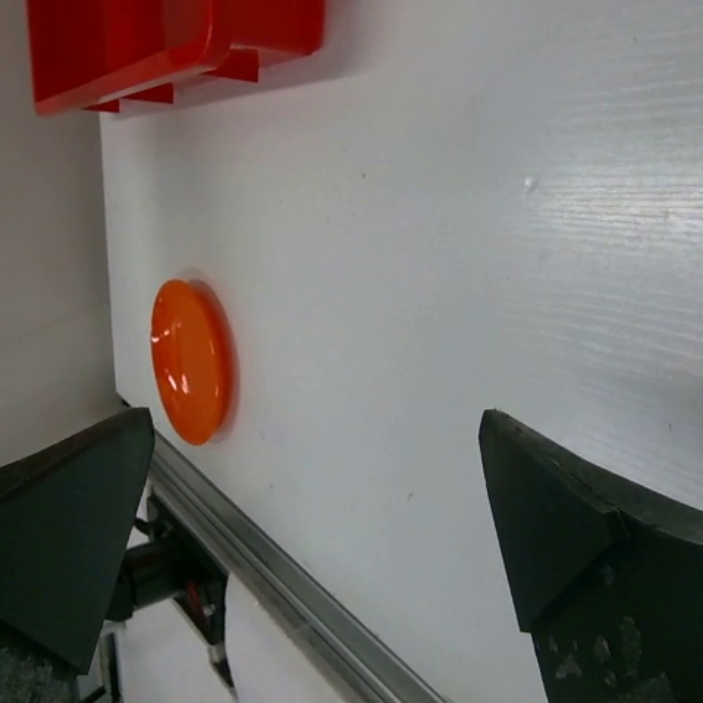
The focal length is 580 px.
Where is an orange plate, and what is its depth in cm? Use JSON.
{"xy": [187, 330], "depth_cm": 52.4}
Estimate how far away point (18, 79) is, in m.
0.66
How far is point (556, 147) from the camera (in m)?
0.22
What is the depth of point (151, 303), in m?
0.61
